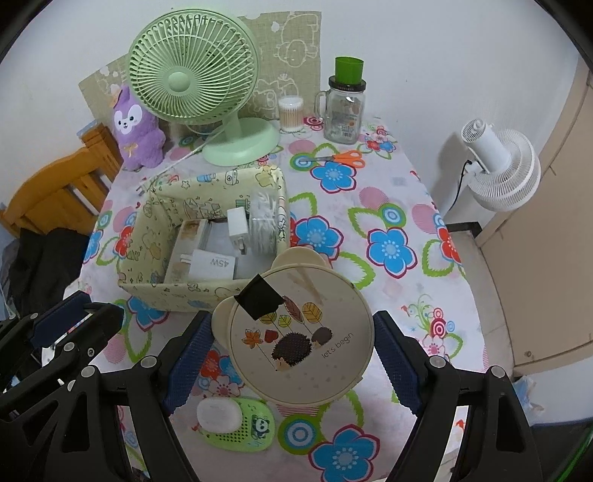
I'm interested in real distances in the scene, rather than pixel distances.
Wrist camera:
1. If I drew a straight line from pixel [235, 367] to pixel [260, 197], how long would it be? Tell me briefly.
As the crow flies, pixel [235, 367] to pixel [260, 197] is 0.21 m.
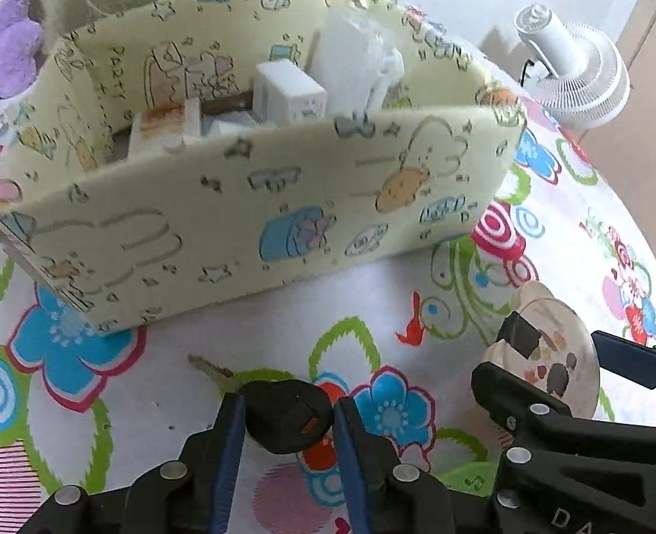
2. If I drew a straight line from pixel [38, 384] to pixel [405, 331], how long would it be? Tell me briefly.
As the crow flies, pixel [38, 384] to pixel [405, 331] is 0.19 m.
